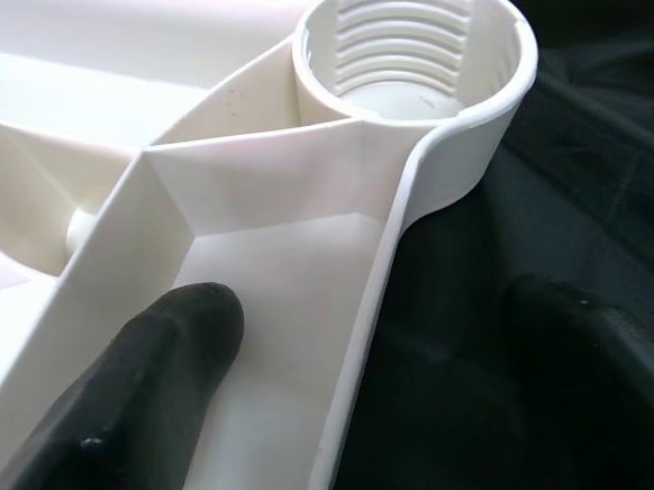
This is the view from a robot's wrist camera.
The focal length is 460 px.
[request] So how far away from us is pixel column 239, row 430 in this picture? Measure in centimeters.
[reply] The camera is 9.4 cm from pixel column 239, row 430.
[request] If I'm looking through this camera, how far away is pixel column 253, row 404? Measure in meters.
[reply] 0.096 m or so.
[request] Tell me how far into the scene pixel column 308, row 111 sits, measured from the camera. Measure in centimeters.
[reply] About 10.3 cm.
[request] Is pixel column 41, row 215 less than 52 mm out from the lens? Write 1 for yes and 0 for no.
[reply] 0
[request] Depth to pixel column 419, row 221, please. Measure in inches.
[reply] Roughly 4.6 in.
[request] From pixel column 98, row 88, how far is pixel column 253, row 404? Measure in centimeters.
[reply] Just about 12.0 cm.
